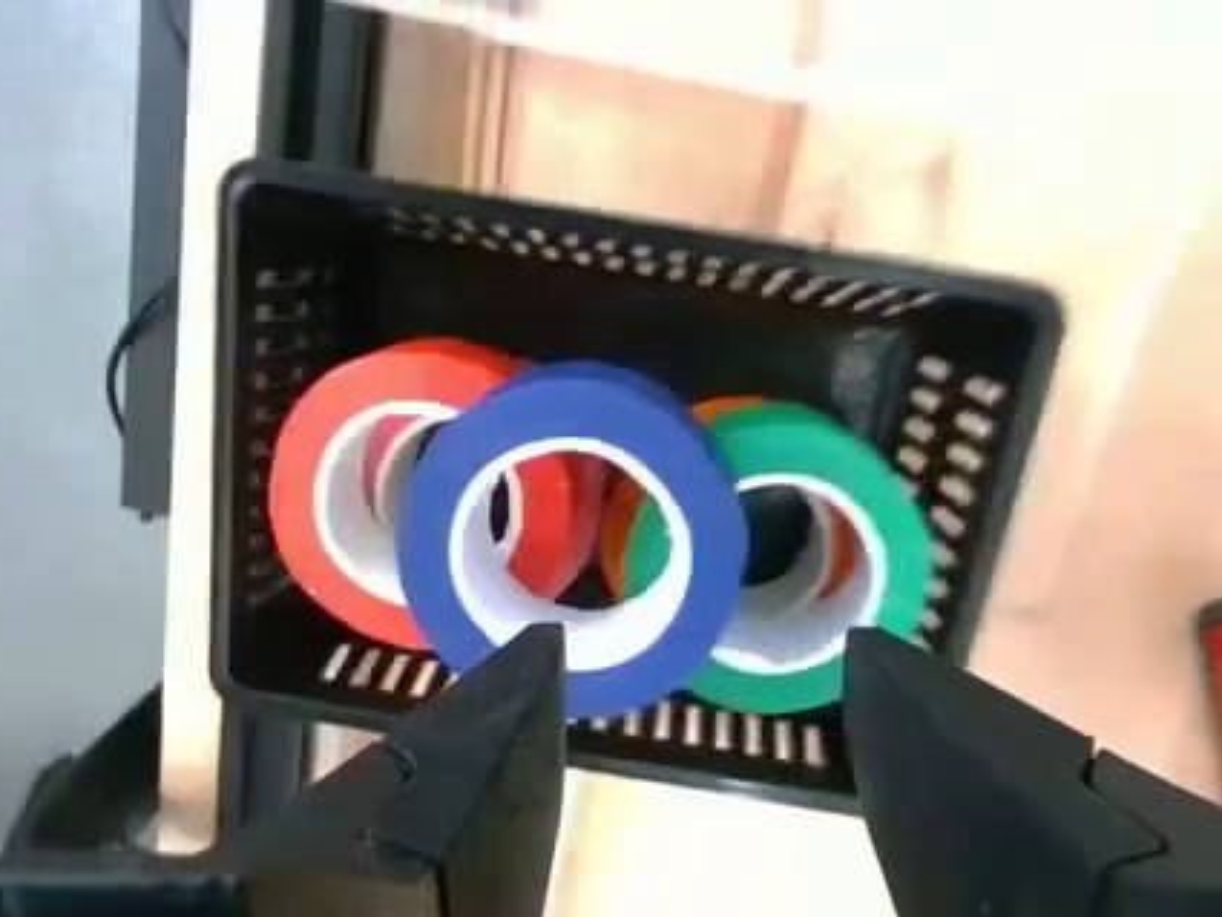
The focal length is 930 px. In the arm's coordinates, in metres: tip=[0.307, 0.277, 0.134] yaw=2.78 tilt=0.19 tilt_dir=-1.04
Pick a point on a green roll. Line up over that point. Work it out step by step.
Green roll: at (812, 561)
Going straight down, the gripper lands at: (736, 571)
Error right in the picture ≈ 0.015 m
Error up in the picture ≈ -0.012 m
Picture right, in the arm's axes = (cos(yaw), sin(yaw)) = (cos(2.78), sin(2.78)) = (-0.935, 0.354)
Picture up, in the arm's axes = (-sin(yaw), cos(yaw)) = (-0.354, -0.935)
Move = error right × picture right + error up × picture up = 0.015 × (-0.935, 0.354) + (-0.012) × (-0.354, -0.935) = (-0.010, 0.017) m
New position = tip + move = (0.307, 0.277) + (-0.010, 0.017) = (0.297, 0.294) m
Distance to move = √((-0.010)² + 0.017²) = 0.01972 m
Lined up before moving (within 0.02 m)? 0.01972 < 0.02, so yes
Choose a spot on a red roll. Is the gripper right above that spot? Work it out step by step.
Red roll: at (352, 490)
Going straight down, the gripper lands at: (736, 571)
Error right in the picture ≈ -0.078 m
Error up in the picture ≈ 0.008 m
Picture right, in the arm's axes = (cos(yaw), sin(yaw)) = (cos(2.78), sin(2.78)) = (-0.935, 0.354)
Picture up, in the arm's axes = (-sin(yaw), cos(yaw)) = (-0.354, -0.935)
Move = error right × picture right + error up × picture up = -0.078 × (-0.935, 0.354) + 0.008 × (-0.354, -0.935) = (0.070, -0.035) m
New position = tip + move = (0.307, 0.277) + (0.070, -0.035) = (0.377, 0.242) m
Distance to move = √(0.070² + (-0.035)²) = 0.078 m
Lined up (within 0.02 m)? 0.078 ≥ 0.02, so no
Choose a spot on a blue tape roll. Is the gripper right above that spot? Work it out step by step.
Blue tape roll: at (570, 533)
Going straight down, the gripper lands at: (736, 571)
Error right in the picture ≈ -0.034 m
Error up in the picture ≈ 0.000 m
Picture right, in the arm's axes = (cos(yaw), sin(yaw)) = (cos(2.78), sin(2.78)) = (-0.935, 0.354)
Picture up, in the arm's axes = (-sin(yaw), cos(yaw)) = (-0.354, -0.935)
Move = error right × picture right + error up × picture up = -0.034 × (-0.935, 0.354) + 0.000 × (-0.354, -0.935) = (0.032, -0.012) m
New position = tip + move = (0.307, 0.277) + (0.032, -0.012) = (0.339, 0.265) m
Distance to move = √(0.032² + (-0.012)²) = 0.034 m
Lined up (within 0.02 m)? 0.034 ≥ 0.02, so no
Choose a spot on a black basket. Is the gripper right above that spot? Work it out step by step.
Black basket: at (625, 242)
Going straight down, the gripper lands at: (736, 571)
Error right in the picture ≈ -0.022 m
Error up in the picture ≈ 0.055 m
Picture right, in the arm's axes = (cos(yaw), sin(yaw)) = (cos(2.78), sin(2.78)) = (-0.935, 0.354)
Picture up, in the arm's axes = (-sin(yaw), cos(yaw)) = (-0.354, -0.935)
Move = error right × picture right + error up × picture up = -0.022 × (-0.935, 0.354) + 0.055 × (-0.354, -0.935) = (0.001, -0.059) m
New position = tip + move = (0.307, 0.277) + (0.001, -0.059) = (0.308, 0.218) m
Distance to move = √(0.001² + (-0.059)²) = 0.059 m
Lined up (within 0.02 m)? 0.059 ≥ 0.02, so no
